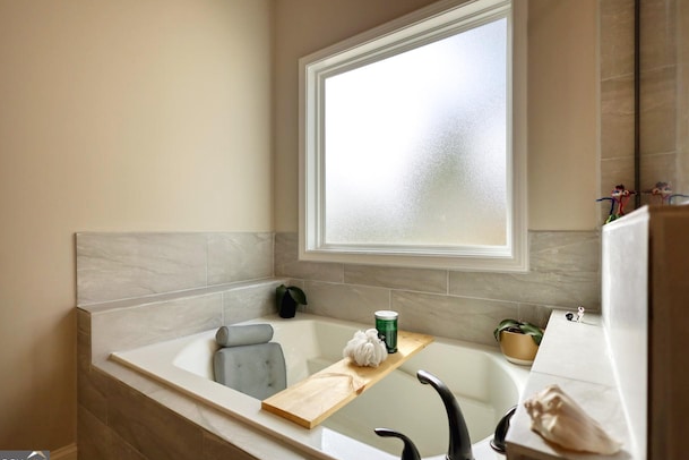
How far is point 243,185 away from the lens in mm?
2028

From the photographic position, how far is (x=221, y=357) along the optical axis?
4.64ft

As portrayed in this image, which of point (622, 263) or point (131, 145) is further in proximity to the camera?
point (131, 145)

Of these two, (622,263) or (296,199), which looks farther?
(296,199)

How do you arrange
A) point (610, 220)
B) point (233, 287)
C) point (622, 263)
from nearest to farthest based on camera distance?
point (622, 263) → point (610, 220) → point (233, 287)

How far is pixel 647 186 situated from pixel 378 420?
1.35 m

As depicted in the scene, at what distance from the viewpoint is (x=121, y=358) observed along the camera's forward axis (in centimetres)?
122

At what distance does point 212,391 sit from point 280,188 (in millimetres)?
1441

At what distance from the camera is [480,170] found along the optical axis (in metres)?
1.58

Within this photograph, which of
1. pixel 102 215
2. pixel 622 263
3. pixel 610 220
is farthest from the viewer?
pixel 102 215

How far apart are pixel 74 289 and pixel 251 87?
1465 mm

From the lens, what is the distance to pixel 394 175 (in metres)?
1.86

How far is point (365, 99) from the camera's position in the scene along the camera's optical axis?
1.97 meters

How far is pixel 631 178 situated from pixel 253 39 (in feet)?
6.94

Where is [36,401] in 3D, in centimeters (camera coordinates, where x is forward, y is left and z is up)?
(126, 121, -67)

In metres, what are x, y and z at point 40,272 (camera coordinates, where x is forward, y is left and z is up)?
(1.26, 1.19, -0.17)

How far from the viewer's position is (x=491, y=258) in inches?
56.6

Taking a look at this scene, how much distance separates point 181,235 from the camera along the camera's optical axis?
1.71m

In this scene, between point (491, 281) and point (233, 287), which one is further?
point (233, 287)

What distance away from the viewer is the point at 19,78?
3.99ft

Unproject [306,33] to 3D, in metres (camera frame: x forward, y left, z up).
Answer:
(2.08, 0.24, 1.24)

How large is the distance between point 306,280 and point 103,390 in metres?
1.11

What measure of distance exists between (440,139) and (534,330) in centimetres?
98
